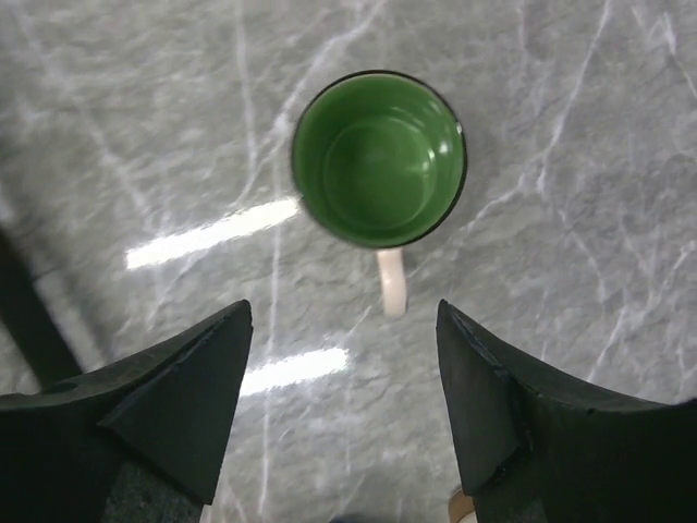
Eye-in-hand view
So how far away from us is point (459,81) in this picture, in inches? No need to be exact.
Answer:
The camera is 13 in from point (459,81).
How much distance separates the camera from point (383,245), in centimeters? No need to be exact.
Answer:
Maybe 25 cm.
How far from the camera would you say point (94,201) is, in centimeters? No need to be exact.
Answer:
I'd estimate 37 cm.
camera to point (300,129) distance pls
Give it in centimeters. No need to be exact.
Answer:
Around 25 cm.
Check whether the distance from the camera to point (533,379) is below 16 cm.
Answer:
Yep
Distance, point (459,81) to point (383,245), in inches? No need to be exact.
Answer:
Approximately 7 in.
